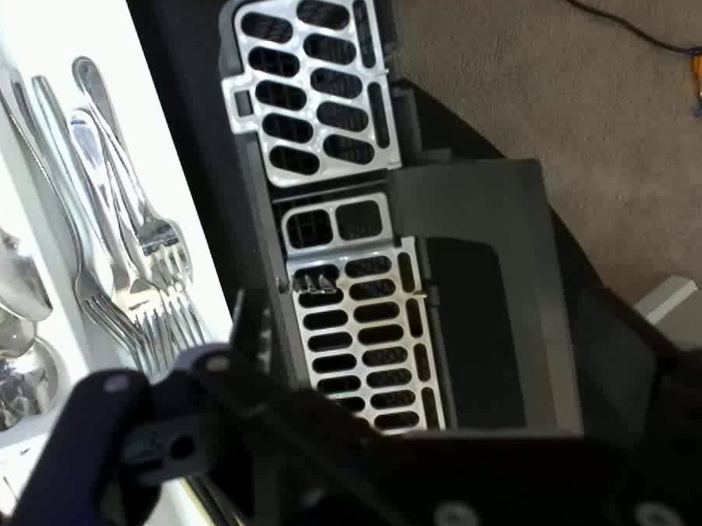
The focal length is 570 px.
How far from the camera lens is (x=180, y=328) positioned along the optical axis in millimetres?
400

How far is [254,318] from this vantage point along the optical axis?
137 millimetres

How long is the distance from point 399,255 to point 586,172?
124.5 cm

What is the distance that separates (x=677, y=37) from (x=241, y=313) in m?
1.550

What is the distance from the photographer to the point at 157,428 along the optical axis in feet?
0.356

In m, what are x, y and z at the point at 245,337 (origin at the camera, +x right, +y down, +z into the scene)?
(-0.024, 0.017, 0.129)

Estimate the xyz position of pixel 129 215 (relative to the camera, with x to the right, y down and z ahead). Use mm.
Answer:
(-152, -33, 383)

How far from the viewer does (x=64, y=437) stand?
0.092 meters

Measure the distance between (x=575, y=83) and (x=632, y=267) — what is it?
478 millimetres

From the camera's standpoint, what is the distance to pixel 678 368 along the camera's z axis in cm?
11.9

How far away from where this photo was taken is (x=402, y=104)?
0.273 meters

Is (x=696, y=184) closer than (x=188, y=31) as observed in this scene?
No

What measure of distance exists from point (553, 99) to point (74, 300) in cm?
123.7

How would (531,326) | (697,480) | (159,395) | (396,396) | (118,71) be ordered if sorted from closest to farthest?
(697,480), (159,395), (531,326), (396,396), (118,71)

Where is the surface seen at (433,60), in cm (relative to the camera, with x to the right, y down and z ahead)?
(17.9, -44.4, 125.5)

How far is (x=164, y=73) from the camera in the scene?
378mm

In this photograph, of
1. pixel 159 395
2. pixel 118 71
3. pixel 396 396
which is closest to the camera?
pixel 159 395

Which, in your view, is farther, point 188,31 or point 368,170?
point 188,31

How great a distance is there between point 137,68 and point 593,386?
0.444 meters

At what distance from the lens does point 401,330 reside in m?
0.296

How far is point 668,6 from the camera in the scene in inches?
52.87

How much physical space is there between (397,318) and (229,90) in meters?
0.140

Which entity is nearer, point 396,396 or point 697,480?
point 697,480
